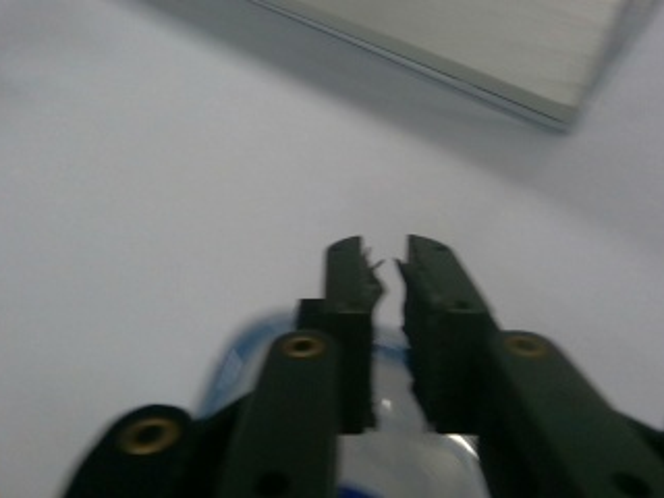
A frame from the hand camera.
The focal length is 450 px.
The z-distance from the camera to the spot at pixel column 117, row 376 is 0.187 m.
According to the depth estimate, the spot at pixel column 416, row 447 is 0.155 m from the camera.
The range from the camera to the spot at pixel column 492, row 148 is 0.222 m.
